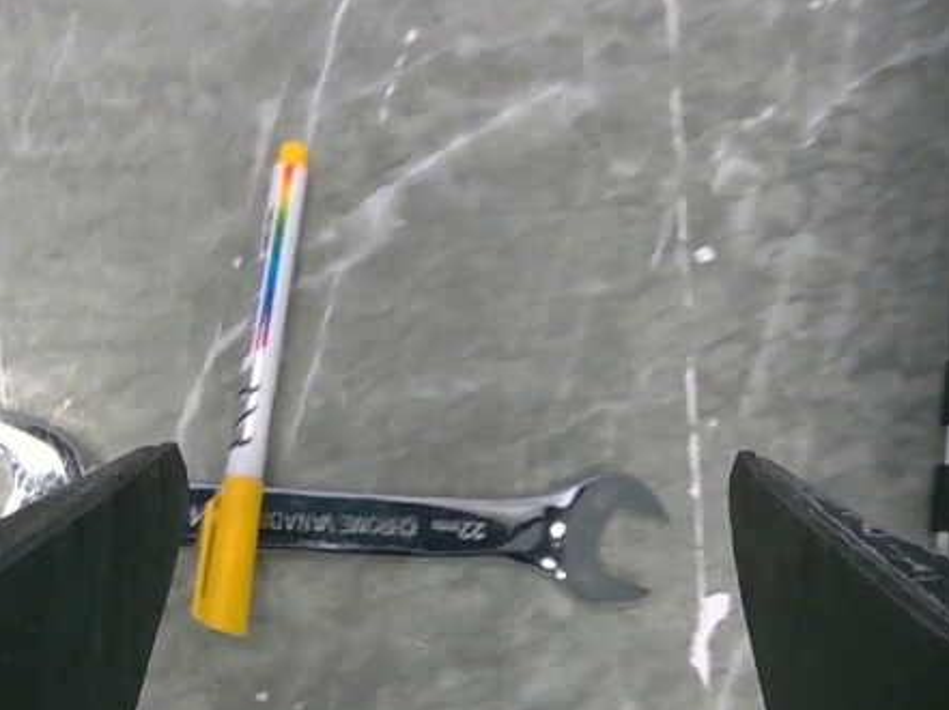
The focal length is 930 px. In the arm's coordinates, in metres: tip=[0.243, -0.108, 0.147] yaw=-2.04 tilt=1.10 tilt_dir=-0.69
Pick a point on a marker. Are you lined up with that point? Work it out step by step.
Marker: at (233, 508)
Spot straight below the gripper: (295, 491)
Error right in the picture ~ -0.018 m
Error up in the picture ~ -0.005 m
Picture right, in the arm's axes = (cos(yaw), sin(yaw)) = (cos(-2.04), sin(-2.04)) = (-0.452, -0.892)
Picture up, in the arm's axes = (-sin(yaw), cos(yaw)) = (0.892, -0.452)
Move = error right * picture right + error up * picture up = -0.018 * (-0.452, -0.892) + (-0.005) * (0.892, -0.452) = (0.004, 0.018) m
New position = tip + move = (0.243, -0.108) + (0.004, 0.018) = (0.247, -0.090) m
Length of the move = sqrt(0.004**2 + 0.018**2) = 0.018 m
Lined up (within 0.02 m)? 0.018 < 0.02, so yes
